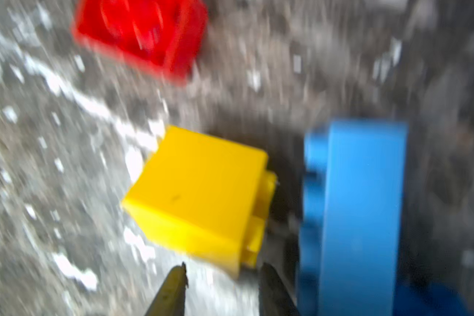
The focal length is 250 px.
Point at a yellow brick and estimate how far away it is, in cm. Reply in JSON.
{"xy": [196, 192], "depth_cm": 7.7}
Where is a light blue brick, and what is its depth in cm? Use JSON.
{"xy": [360, 215], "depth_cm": 7.0}
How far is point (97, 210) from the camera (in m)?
0.13
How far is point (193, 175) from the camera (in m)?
0.08
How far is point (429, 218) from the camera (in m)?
0.09
